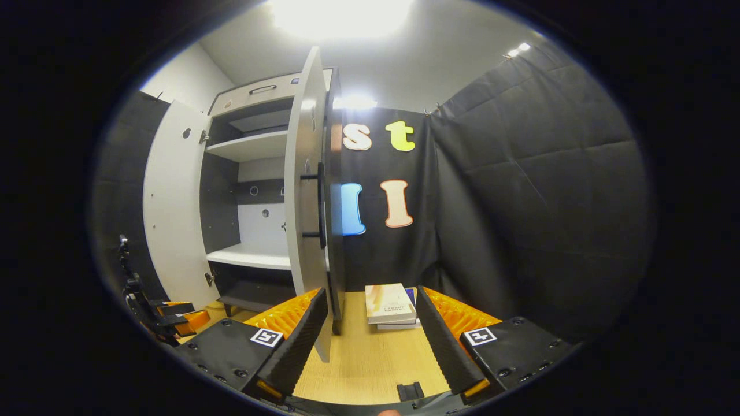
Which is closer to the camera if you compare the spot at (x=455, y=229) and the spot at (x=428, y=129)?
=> the spot at (x=455, y=229)
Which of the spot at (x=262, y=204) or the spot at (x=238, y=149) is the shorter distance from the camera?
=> the spot at (x=238, y=149)
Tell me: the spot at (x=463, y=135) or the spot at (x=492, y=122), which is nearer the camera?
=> the spot at (x=492, y=122)
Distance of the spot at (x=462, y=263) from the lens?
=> 935 mm
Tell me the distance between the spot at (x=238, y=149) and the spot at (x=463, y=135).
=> 1150 mm
